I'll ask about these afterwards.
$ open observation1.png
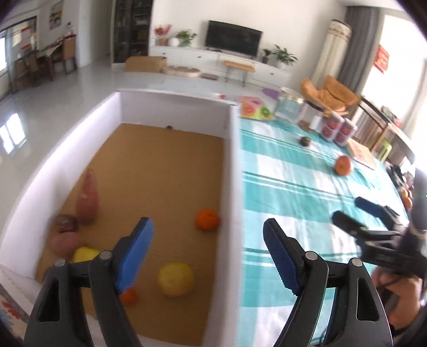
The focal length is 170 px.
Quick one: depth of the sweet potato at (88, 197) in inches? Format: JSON {"estimate_in": 8.5}
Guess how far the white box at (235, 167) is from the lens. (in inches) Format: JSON {"estimate_in": 9.4}
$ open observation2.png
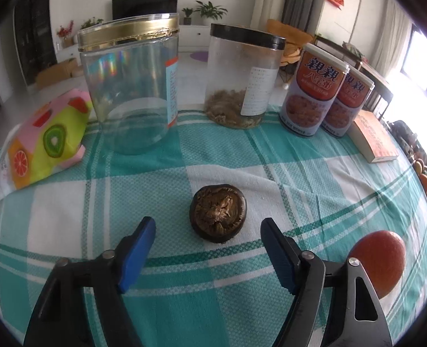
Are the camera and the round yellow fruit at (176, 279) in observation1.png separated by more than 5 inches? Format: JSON {"estimate": true}
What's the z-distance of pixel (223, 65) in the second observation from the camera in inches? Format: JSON {"estimate_in": 6.2}
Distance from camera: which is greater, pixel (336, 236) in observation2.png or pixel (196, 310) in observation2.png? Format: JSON {"estimate": "pixel (336, 236) in observation2.png"}
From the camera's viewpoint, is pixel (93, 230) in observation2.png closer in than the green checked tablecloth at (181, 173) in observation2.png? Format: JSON {"estimate": true}
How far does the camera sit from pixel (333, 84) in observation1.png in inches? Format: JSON {"estimate_in": 72.4}
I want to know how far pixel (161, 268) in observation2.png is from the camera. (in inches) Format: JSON {"estimate_in": 4.1}
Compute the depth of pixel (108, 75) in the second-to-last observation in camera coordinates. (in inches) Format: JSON {"estimate_in": 82.3}
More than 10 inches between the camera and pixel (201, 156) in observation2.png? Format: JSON {"estimate": false}
